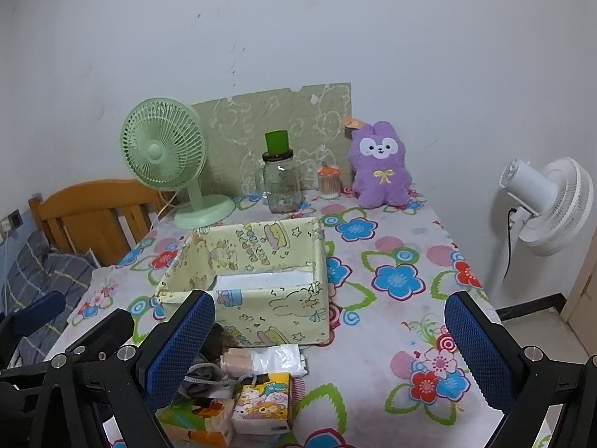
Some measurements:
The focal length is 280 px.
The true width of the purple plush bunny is 12.5 cm.
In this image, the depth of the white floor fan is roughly 56.0 cm.
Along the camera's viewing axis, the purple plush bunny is 61.4 cm out.
